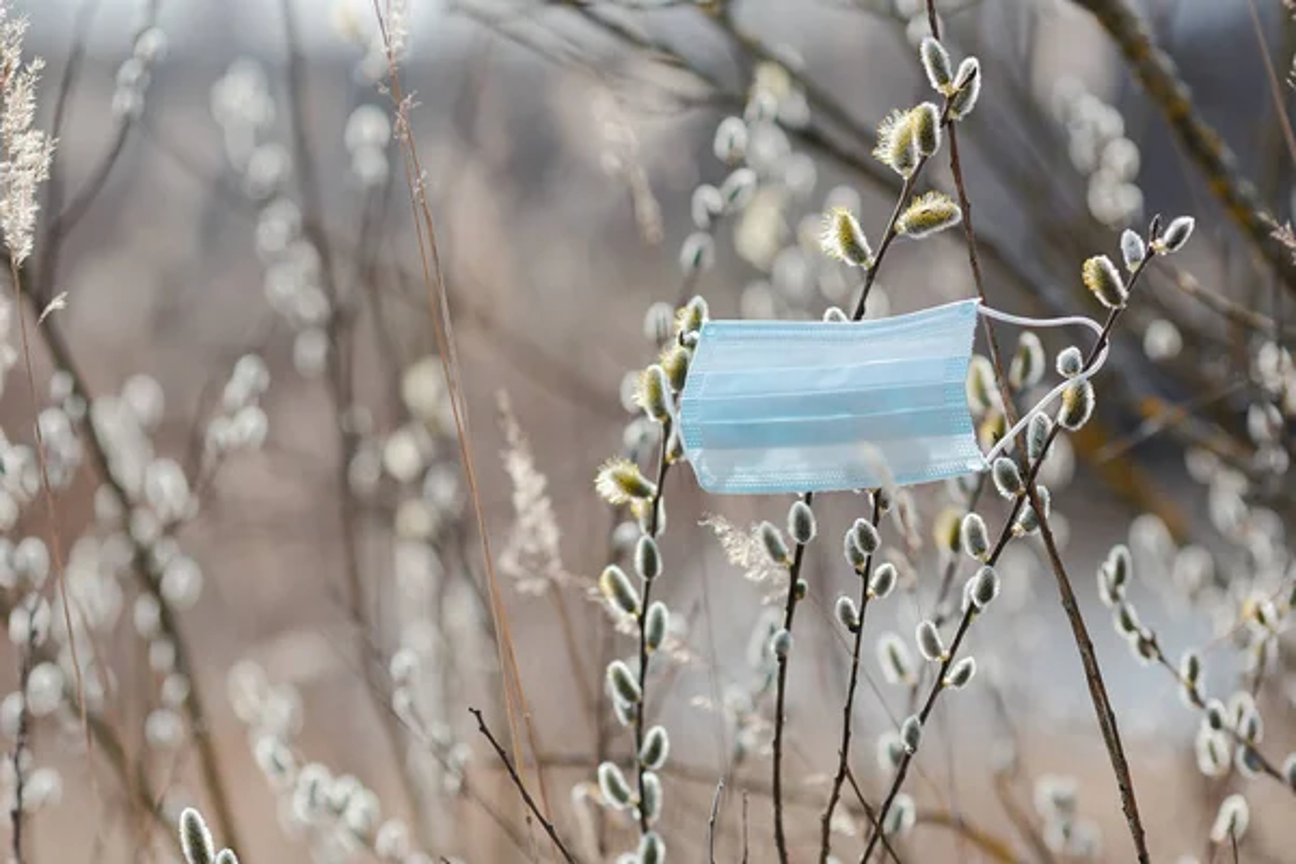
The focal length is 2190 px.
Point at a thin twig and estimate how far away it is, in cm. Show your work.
Pixel: (644, 621)
Endpoints: (640, 832), (666, 422)
Span in the image = √((666 − 640)² + (832 − 422)²) = 411 px
Actual span ≈ 24.0 cm
Depth = focal length × actual span / span in the image = 2190 × 24.0 / 411 = 127.9 cm
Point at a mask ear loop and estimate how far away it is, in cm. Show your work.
Pixel: (1057, 389)
Endpoints: (992, 461), (1065, 316)
Span in the image = √((1065 − 992)² + (461 − 316)²) = 162 px
Actual span ≈ 8.8 cm
Depth = focal length × actual span / span in the image = 2190 × 8.8 / 162 = 119.0 cm
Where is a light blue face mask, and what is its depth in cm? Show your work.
Pixel: (839, 400)
Endpoints: (679, 422), (1098, 366)
Span in the image = √((1098 − 679)² + (422 − 366)²) = 423 px
Actual span ≈ 25.2 cm
Depth = focal length × actual span / span in the image = 2190 × 25.2 / 423 = 130.5 cm
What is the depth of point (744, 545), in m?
1.220
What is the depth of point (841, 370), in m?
1.308
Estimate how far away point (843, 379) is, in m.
1.306
